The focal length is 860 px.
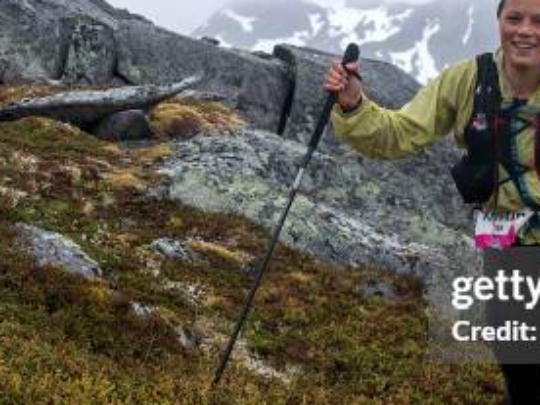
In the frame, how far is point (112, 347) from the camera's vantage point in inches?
455

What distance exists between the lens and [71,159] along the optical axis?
21004mm

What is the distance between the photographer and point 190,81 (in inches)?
1067

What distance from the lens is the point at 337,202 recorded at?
78.9ft

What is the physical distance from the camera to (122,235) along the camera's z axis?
1703 centimetres

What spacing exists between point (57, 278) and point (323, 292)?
218 inches

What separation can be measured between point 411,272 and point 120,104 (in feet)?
35.8

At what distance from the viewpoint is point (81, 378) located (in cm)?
909

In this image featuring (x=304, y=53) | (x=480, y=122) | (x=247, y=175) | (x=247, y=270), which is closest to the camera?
(x=480, y=122)

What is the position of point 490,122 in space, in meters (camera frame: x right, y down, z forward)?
(1.93, -0.70, 7.37)

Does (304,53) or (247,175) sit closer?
(247,175)

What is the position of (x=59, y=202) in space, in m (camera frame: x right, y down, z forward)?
(-4.31, -0.01, 17.91)

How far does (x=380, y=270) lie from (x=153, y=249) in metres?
5.20

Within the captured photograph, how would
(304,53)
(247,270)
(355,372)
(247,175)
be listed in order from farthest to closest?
(304,53), (247,175), (247,270), (355,372)

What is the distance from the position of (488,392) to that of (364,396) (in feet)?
8.07

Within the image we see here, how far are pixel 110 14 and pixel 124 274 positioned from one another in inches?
1146

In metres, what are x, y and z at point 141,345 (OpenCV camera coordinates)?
(-1.72, 1.93, 11.79)

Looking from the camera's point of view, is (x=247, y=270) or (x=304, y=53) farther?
(x=304, y=53)

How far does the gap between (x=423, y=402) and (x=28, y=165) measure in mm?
11354

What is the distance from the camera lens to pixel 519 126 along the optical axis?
731 cm

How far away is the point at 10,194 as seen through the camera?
17201mm

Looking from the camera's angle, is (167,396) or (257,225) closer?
(167,396)

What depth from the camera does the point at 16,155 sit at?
2022 centimetres
